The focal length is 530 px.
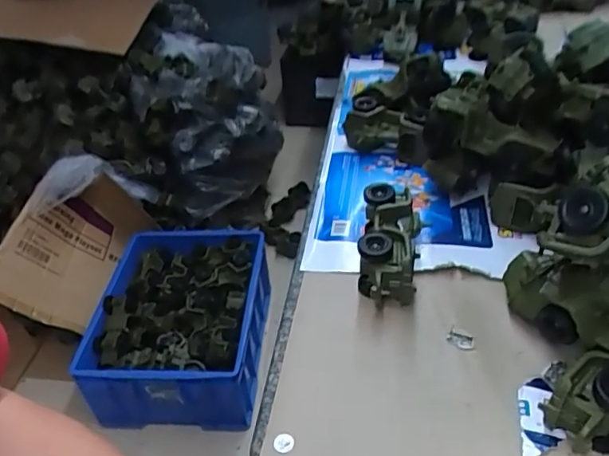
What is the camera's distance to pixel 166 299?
1.431 m

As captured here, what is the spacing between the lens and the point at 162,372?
3.994 feet

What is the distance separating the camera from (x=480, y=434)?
54.3 centimetres

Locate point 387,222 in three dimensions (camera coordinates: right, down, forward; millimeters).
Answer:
(113, -8, 724)

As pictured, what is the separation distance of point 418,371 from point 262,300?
0.998 metres

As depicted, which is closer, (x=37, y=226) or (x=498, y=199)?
(x=498, y=199)

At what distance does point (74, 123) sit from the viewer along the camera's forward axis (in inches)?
66.48

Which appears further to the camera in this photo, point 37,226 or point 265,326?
point 265,326

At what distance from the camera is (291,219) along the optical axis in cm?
200.4

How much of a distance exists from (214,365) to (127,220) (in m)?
0.579

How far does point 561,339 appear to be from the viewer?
1.881 ft

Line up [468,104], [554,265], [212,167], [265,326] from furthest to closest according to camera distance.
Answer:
1. [212,167]
2. [265,326]
3. [468,104]
4. [554,265]

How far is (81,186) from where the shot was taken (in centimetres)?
143.0

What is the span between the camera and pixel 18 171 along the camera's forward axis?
170.1 cm

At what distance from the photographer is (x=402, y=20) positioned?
4.243 feet

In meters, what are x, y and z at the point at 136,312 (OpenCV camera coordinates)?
(-0.437, 0.219, 1.385)

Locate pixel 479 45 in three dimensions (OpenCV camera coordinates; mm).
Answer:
(419, -438, 1275)

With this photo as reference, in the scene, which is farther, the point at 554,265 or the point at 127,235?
the point at 127,235

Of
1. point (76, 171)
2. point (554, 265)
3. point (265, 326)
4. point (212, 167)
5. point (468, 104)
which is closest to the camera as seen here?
point (554, 265)

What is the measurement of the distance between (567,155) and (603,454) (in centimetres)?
39.8

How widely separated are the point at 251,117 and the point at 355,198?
93.2 centimetres

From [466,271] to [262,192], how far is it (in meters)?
1.175

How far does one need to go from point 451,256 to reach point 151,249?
1.055 meters
